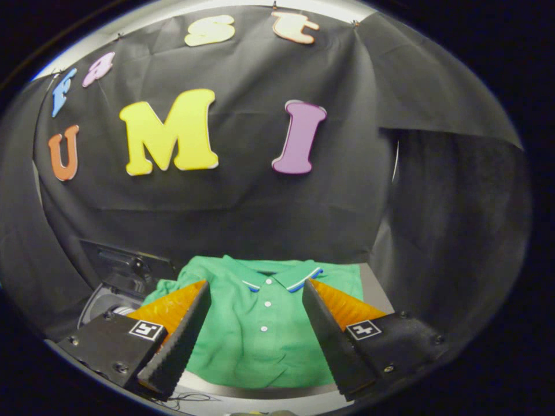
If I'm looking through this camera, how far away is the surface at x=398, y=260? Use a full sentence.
Along the camera's viewing axis, the surface at x=398, y=260 is 556 mm out.
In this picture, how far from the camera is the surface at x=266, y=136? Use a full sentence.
Seen from the camera, the surface at x=266, y=136 lies at a depth of 541 mm.
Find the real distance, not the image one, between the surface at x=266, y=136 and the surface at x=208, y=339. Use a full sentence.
The straight-line distance between the surface at x=266, y=136 and the surface at x=208, y=339 is 584 mm.
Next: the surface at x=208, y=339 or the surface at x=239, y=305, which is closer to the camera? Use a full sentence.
Between the surface at x=208, y=339 and the surface at x=239, y=305, the lens is nearest to the surface at x=208, y=339.
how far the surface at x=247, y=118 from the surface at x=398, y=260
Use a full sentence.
As the crow flies, the surface at x=247, y=118 to the surface at x=398, y=260 is 760 mm.
